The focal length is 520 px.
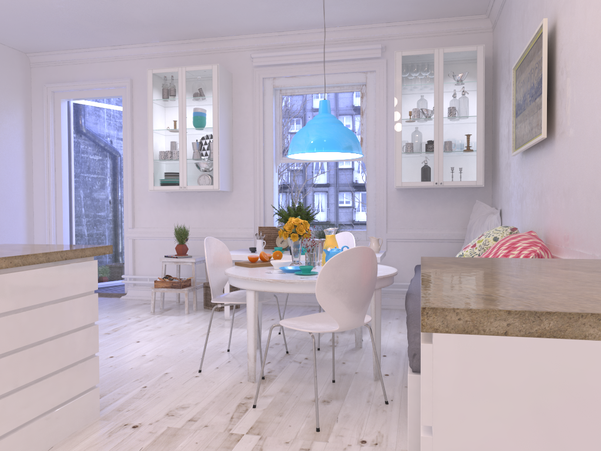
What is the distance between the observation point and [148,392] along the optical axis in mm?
2921

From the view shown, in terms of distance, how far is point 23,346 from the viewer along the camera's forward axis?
212cm

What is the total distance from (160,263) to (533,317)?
555cm

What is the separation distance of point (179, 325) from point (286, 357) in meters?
1.43

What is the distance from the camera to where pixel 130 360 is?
3.56 m

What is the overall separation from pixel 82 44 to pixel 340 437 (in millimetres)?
5435

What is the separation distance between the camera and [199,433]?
7.82 ft

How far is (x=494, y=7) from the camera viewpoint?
482 centimetres

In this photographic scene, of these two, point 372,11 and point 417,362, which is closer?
point 417,362

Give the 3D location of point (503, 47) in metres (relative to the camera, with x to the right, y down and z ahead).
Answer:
(1.76, -1.55, 4.53)

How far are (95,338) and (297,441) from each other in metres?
1.10

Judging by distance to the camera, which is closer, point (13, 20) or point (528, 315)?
point (528, 315)

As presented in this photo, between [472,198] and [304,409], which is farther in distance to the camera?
[472,198]

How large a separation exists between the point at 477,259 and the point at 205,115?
4166 mm

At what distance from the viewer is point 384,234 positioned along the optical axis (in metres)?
5.44

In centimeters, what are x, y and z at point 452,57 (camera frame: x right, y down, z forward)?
(143, -157, 487)

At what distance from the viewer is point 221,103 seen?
18.0ft

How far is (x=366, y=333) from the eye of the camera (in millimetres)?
4292

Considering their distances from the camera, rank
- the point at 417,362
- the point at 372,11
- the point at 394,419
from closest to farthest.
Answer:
the point at 417,362 < the point at 394,419 < the point at 372,11

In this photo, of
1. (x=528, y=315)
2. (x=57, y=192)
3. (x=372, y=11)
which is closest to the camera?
(x=528, y=315)

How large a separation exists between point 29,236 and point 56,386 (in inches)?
184

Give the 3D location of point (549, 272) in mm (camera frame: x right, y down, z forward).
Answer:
(676, 128, 1411)

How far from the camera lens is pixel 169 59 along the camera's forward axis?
19.5 ft
